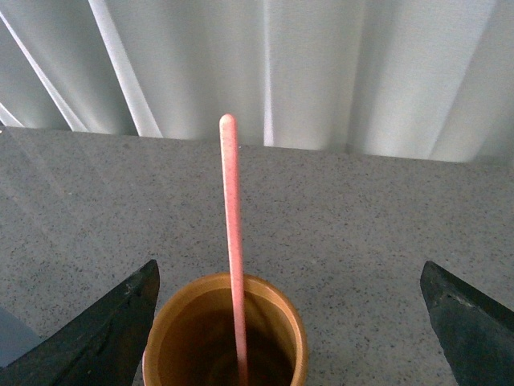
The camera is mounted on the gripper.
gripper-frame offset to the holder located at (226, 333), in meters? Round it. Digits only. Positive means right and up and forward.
(-0.03, -0.12, 0.06)
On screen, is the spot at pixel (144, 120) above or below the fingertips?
Above.
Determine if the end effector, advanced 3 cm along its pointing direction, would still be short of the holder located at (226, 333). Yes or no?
Yes.
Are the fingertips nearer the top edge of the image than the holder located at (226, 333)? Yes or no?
Yes.
